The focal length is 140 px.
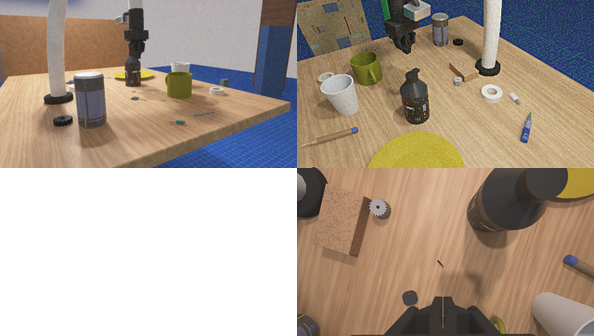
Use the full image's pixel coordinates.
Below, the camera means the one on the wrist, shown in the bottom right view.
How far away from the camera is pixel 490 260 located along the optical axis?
0.258 m

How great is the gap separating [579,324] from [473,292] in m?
0.142

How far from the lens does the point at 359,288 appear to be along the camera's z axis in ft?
0.859

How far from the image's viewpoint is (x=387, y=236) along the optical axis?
0.252m

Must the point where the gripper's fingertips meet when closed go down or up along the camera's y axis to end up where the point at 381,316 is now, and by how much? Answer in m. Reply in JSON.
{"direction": "down", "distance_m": 0.069}

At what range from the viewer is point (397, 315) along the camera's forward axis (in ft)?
0.879

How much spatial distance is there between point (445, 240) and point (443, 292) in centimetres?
9.4

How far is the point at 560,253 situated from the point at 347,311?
401 mm

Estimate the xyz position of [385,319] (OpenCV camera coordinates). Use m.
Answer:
(-0.112, 0.125, 0.269)

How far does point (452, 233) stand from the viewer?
252 mm

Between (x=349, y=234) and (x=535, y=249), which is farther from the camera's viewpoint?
(x=535, y=249)

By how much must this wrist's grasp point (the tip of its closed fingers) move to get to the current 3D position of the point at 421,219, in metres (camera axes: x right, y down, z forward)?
(-0.039, -0.107, 0.118)

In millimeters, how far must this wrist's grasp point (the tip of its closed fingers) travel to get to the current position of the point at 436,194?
188

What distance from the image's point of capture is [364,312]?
0.267 metres

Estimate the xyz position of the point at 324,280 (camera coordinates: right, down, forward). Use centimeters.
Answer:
(-21.9, 5.2, 26.0)

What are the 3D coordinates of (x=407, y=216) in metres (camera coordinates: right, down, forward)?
(-0.066, -0.061, 0.249)

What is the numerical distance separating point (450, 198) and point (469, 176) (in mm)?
47

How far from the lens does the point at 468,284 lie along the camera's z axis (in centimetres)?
26.2

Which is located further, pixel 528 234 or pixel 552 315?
pixel 528 234

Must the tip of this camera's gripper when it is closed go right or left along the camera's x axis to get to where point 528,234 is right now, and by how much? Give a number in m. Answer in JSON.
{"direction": "right", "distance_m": 0.148}

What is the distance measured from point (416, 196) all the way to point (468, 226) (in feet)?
0.336

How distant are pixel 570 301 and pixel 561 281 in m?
0.057

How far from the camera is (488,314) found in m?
0.269

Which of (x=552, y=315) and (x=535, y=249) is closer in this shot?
(x=552, y=315)

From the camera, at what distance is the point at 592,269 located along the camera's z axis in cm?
24.5
